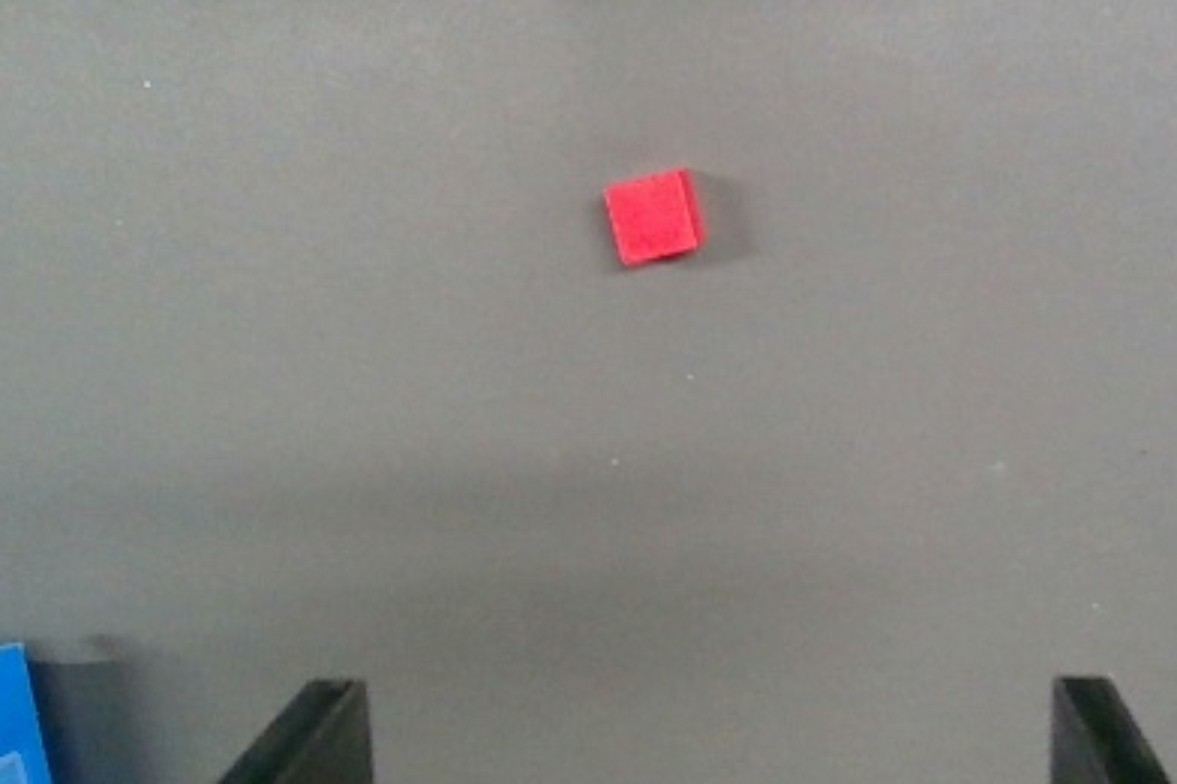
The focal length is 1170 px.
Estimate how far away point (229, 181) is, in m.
0.571
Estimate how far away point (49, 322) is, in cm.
58.5
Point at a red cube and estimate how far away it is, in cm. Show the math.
Pixel: (653, 208)
Endpoints: (615, 228), (696, 207)
Size in the image = sqrt((696 - 615)^2 + (228 - 207)^2) = 84 px
Real size: about 4.0 cm
Distance from the camera = focal length * real size / size in the image = 1170 * 4.0 / 84 = 55.7 cm
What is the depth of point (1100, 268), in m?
0.560
